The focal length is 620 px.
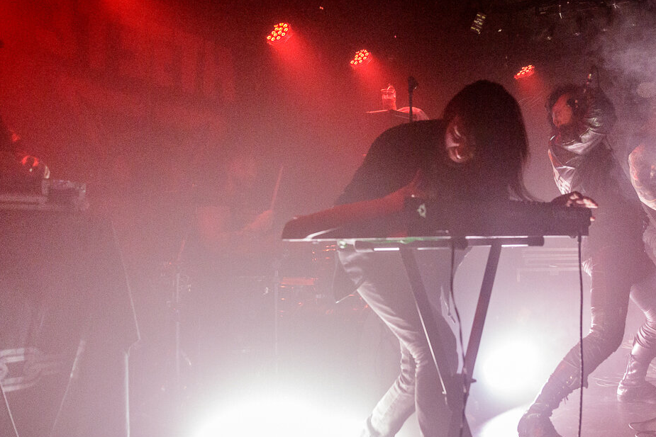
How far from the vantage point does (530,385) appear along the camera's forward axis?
16.7 ft

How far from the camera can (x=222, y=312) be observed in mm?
4899

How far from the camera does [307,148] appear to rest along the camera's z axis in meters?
7.85

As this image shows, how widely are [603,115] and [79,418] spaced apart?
9.68 ft

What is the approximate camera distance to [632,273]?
11.2ft

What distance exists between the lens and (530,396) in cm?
466

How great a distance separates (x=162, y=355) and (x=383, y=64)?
515cm

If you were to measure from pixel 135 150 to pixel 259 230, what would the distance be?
1320mm

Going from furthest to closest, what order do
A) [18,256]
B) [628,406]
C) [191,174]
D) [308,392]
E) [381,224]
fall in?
[191,174]
[308,392]
[628,406]
[18,256]
[381,224]

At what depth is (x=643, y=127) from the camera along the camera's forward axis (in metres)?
8.30

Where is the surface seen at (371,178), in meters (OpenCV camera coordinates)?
(0.18, -0.16, 2.48)

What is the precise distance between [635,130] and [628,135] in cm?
11

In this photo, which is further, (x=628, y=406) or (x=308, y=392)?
(x=308, y=392)

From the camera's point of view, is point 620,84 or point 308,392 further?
point 620,84

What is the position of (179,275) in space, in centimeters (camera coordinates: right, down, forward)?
(-113, 44, 479)

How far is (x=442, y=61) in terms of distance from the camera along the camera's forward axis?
860 centimetres

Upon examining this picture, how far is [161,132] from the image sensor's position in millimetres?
5975

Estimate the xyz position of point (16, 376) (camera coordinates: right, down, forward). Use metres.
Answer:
(-1.04, 0.53, 2.13)

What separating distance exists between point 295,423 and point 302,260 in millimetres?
1650

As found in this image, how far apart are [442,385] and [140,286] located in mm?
3876

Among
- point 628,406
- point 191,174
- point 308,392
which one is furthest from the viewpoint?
point 191,174

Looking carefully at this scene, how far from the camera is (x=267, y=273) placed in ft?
16.5

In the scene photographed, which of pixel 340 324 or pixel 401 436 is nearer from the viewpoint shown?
pixel 401 436
